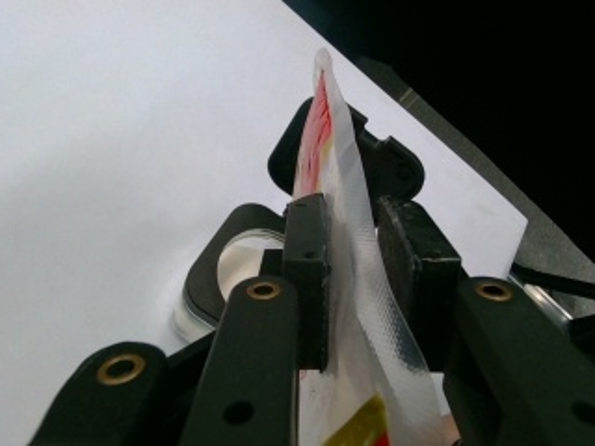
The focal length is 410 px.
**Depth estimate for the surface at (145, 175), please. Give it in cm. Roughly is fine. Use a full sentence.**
Seen from the camera, the surface at (145, 175) lies at a depth of 31 cm.

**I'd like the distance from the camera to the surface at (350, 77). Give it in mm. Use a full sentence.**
From where the picture was taken, the surface at (350, 77) is about 443 mm away.

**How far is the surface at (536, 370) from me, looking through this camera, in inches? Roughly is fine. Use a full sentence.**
Measured from the camera, the surface at (536, 370) is 2 in away.

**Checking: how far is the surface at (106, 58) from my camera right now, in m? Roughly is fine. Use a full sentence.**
From the viewpoint of this photo, the surface at (106, 58) is 0.34 m away.

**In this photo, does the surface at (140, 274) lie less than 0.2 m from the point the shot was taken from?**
no

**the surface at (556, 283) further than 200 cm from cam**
no

